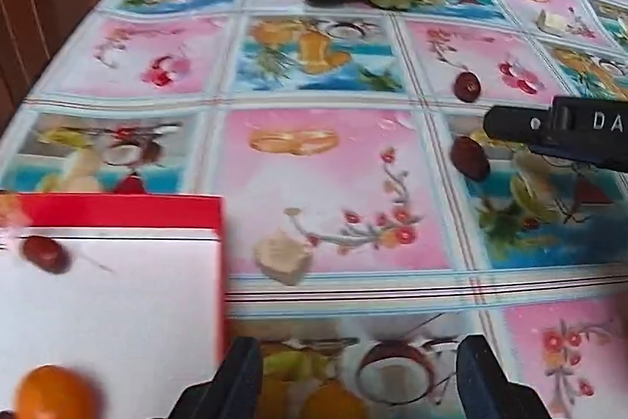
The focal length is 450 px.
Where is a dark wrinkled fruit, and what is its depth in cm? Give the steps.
Pixel: (468, 154)
Endpoints: (454, 142), (487, 176)
Span in the image = sqrt((487 - 454)**2 + (176 - 142)**2) = 47 px
True span ~ 2.9 cm
Depth = focal length * true span / span in the image = 450 * 2.9 / 47 = 27.8 cm
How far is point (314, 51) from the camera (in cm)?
33.6
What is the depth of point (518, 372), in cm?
19.0
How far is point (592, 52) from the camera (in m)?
0.419
